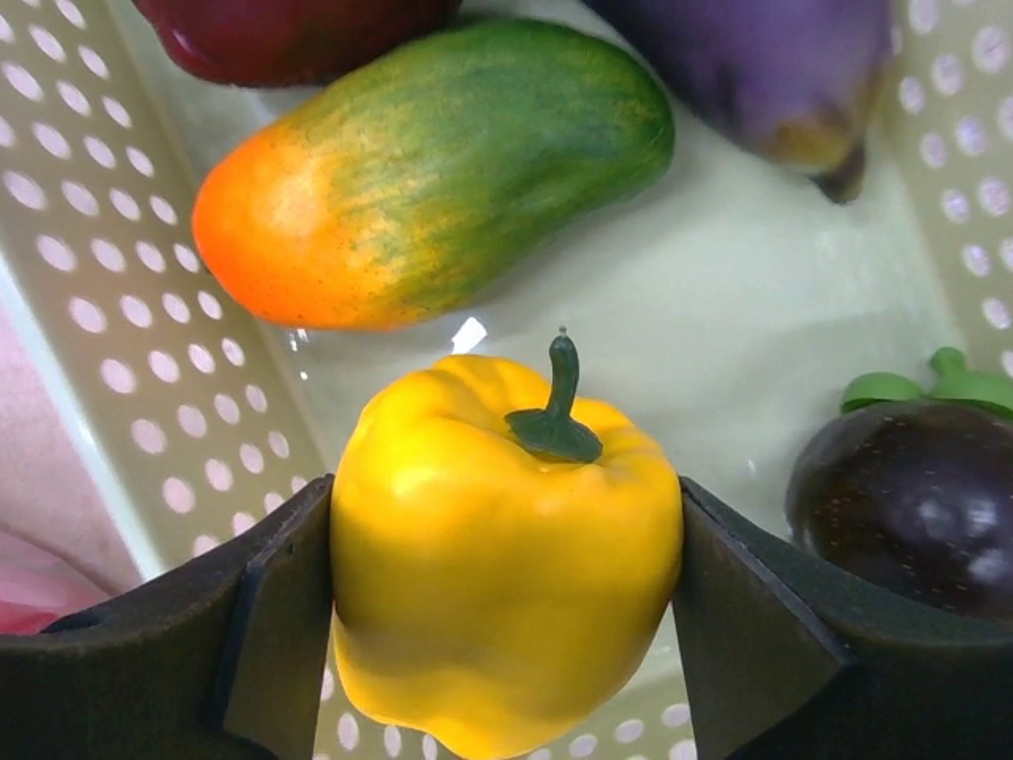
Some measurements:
- Measure longest side of the orange-green fruit.
- 11.0 cm.
- What is the depth value of the pale green basket?
- 20.1 cm.
- Let's figure out how wide the orange-green fruit is.
- 5.6 cm.
